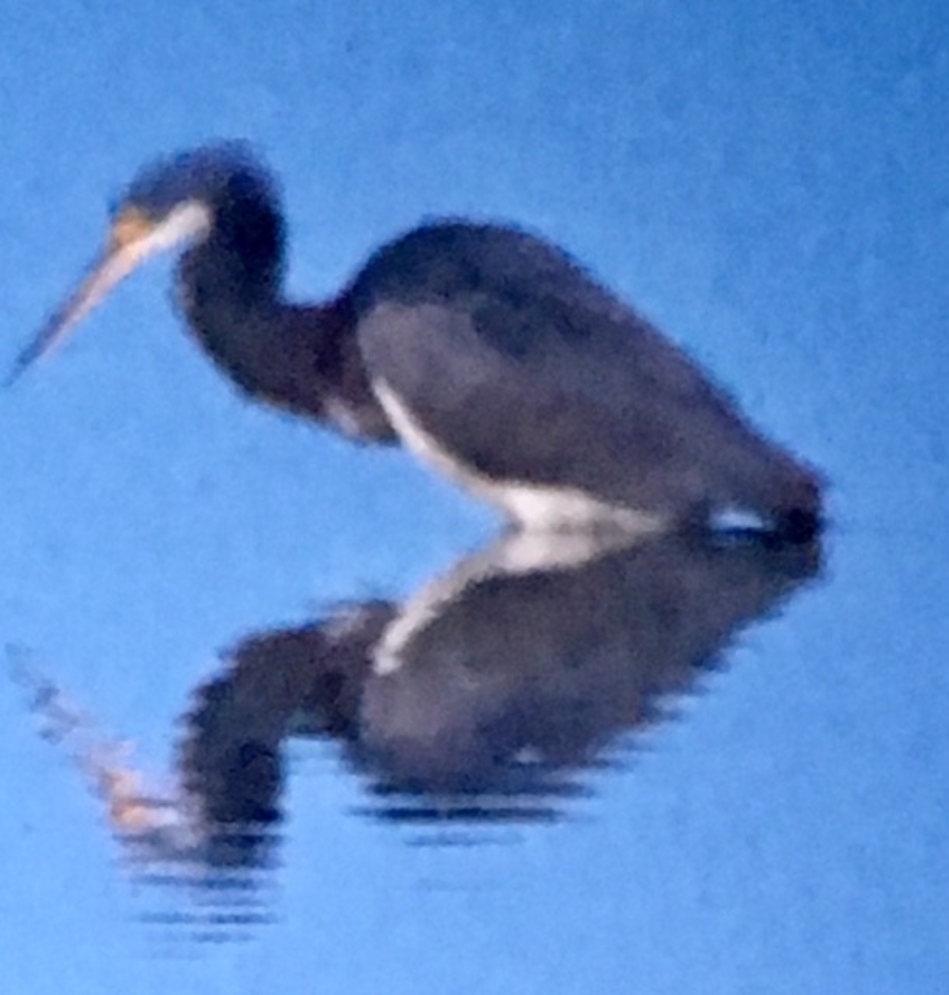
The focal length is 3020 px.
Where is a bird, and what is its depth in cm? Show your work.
Position in the image: (451, 359)
Edge pixels: (109, 229), (819, 502)
Size in pixels = √((819 − 109)² + (502 − 229)²) = 761 px
True size ≈ 40.0 cm
Depth = focal length × true size / size in pixels = 3020 × 40.0 / 761 = 158.7 cm
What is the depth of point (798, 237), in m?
1.591
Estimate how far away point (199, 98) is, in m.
1.573
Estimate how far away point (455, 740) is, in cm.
142.5
